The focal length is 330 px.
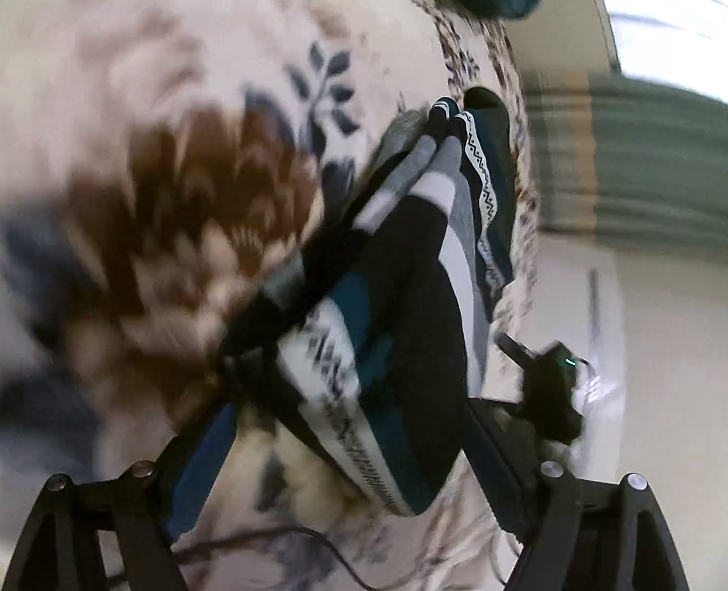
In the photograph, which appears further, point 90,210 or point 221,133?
point 221,133

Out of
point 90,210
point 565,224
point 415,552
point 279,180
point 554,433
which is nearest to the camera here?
point 90,210

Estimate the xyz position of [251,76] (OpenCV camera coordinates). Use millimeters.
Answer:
(-48, -99, 116)

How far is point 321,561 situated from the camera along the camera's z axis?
0.192 meters

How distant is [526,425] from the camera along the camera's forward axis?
0.288 m

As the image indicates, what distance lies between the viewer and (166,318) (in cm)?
9.9

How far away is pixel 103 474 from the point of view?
0.243ft

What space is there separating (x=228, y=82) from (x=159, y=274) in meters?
0.084

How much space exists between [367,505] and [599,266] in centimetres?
142.0

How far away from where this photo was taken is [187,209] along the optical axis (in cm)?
10.2

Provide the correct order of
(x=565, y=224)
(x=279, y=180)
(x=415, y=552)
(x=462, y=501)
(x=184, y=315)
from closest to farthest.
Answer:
(x=184, y=315)
(x=279, y=180)
(x=415, y=552)
(x=462, y=501)
(x=565, y=224)

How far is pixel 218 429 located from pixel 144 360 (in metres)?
0.035

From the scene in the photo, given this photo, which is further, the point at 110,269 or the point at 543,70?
the point at 543,70

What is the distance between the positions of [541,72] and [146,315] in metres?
1.441

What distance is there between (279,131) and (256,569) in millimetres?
239

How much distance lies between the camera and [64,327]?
6.7cm

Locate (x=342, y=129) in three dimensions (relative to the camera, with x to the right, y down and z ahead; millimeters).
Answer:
(-11, -99, 178)

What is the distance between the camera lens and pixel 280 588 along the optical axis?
0.497 ft

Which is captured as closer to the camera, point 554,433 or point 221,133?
point 221,133

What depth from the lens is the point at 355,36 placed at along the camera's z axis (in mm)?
176

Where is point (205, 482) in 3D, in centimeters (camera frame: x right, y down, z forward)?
(-4.5, 5.4, 7.6)

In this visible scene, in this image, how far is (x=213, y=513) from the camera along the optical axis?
11.5 centimetres

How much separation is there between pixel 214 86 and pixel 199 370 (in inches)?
4.50
